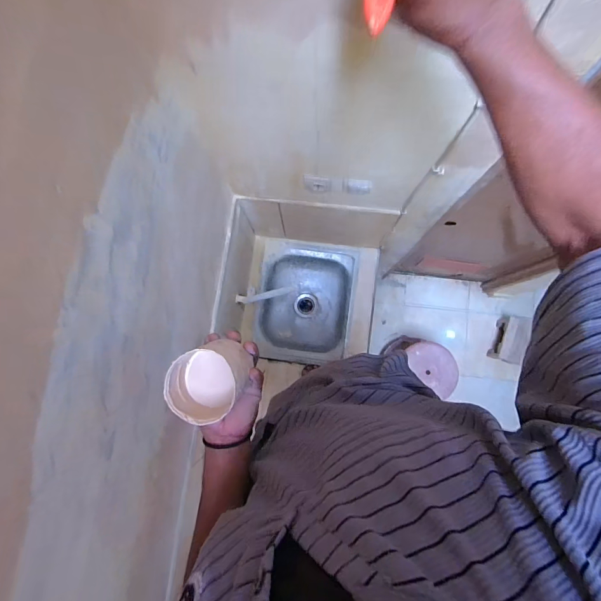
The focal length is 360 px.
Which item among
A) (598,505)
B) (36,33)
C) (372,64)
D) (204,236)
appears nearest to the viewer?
(598,505)

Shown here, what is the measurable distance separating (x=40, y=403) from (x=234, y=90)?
626 millimetres

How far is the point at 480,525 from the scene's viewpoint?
0.651 ft

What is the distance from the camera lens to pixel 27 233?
0.406m

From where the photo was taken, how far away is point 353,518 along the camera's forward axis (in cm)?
23.2

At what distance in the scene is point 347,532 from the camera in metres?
0.224

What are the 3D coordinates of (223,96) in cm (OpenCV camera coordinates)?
(-15.2, -40.4, 71.6)

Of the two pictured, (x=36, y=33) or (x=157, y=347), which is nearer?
(x=36, y=33)

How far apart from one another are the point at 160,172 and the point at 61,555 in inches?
26.10

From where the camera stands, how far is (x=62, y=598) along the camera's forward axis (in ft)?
1.878

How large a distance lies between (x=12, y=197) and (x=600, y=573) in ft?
1.788

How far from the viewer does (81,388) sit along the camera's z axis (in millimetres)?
543

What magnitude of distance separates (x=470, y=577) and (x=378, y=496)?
0.070 m

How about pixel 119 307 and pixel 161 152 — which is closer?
pixel 119 307

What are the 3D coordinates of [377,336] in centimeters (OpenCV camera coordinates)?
(50.4, 23.5, 235.7)

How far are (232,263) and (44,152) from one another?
0.824 metres

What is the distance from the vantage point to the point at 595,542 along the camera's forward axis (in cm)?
17.4

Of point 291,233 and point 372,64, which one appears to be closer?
point 372,64

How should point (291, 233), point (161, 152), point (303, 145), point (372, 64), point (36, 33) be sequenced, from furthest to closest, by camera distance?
point (291, 233) > point (303, 145) > point (161, 152) > point (372, 64) > point (36, 33)

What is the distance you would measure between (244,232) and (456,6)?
1100 millimetres

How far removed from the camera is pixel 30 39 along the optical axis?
37.7cm

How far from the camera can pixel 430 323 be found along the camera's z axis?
226.4 cm

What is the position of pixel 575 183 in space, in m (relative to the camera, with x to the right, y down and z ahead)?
(0.246, -0.104, 0.323)
